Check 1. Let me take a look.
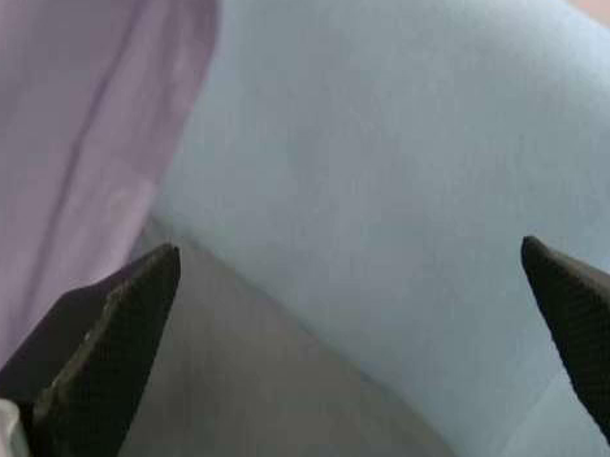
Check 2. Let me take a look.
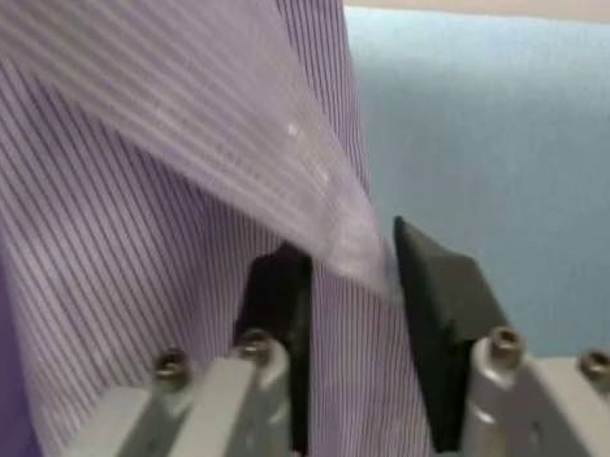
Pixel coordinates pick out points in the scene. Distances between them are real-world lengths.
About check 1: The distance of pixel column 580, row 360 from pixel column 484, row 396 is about 0.437 meters.
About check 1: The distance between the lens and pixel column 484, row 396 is 0.486 meters.
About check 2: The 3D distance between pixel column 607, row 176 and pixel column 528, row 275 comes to 0.105 meters.
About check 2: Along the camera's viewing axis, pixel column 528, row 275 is 0.453 meters out.
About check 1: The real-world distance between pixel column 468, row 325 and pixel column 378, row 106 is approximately 0.213 meters.
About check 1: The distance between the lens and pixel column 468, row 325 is 0.478 meters.
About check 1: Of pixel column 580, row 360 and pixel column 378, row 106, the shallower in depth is pixel column 580, row 360.
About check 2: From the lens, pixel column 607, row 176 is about 0.397 meters away.
